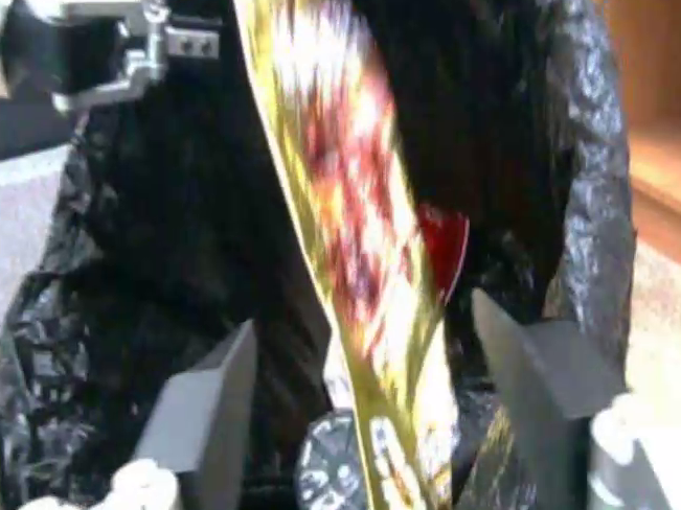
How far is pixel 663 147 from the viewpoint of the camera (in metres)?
0.72

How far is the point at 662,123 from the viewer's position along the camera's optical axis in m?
0.78

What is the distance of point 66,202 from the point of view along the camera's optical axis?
0.28 meters

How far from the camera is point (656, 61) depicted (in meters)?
0.74

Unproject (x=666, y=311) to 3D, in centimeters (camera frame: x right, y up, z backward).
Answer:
(37.1, -4.9, -58.2)

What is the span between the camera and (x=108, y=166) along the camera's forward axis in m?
0.29

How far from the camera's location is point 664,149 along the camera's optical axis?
27.97 inches

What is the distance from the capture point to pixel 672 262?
2.088 ft

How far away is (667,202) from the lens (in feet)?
2.08

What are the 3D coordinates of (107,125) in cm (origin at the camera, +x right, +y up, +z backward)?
(-12.9, 5.4, -28.2)

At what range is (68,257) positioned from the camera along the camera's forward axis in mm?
274

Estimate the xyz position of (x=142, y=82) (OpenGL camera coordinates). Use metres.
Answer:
(-0.105, 0.069, -0.271)
